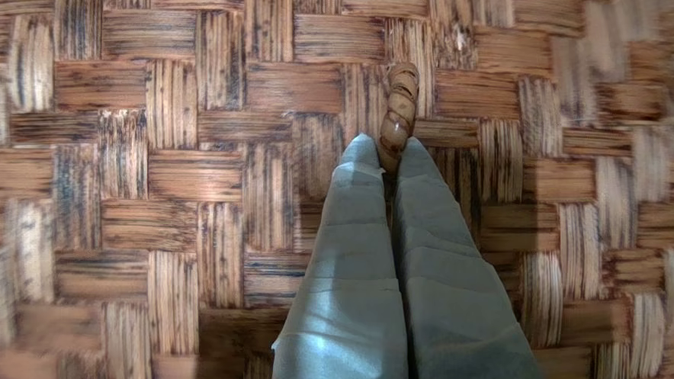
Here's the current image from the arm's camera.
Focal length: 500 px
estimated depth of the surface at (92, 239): 14 cm
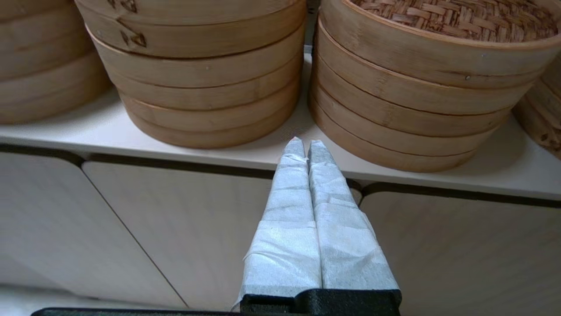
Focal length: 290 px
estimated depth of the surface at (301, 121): 40 cm
